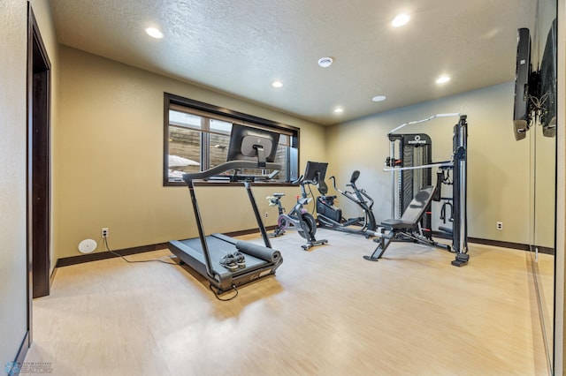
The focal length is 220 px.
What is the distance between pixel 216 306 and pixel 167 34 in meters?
2.88

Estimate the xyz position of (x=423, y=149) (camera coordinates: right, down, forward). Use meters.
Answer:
(2.66, -0.73, 4.23)

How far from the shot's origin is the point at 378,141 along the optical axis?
16.9 ft

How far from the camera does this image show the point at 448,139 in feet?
13.8

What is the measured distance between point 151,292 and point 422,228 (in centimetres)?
421

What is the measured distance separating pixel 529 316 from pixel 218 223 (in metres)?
3.94

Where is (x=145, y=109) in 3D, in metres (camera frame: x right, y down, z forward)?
(-2.05, -1.18, 3.32)

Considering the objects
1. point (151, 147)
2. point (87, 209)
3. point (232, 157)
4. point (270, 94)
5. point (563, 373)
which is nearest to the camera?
point (563, 373)

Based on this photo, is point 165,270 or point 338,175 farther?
point 338,175

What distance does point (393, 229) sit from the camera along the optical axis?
3.10 meters

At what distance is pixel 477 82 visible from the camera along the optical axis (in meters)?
3.57

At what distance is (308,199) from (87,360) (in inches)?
129

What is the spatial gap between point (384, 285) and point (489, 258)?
2028 millimetres

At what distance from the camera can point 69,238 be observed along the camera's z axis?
9.01 feet

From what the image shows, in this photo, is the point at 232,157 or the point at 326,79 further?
the point at 326,79

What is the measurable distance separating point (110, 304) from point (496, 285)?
361 centimetres

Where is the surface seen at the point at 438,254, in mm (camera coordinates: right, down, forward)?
(2269, 976, 3250)

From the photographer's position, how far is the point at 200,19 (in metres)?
2.26

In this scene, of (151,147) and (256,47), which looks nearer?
(256,47)

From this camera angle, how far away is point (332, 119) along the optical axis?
5730mm

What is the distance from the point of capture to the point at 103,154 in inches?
116

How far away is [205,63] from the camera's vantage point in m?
3.08

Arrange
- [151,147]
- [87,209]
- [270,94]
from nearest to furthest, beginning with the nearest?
[87,209], [151,147], [270,94]
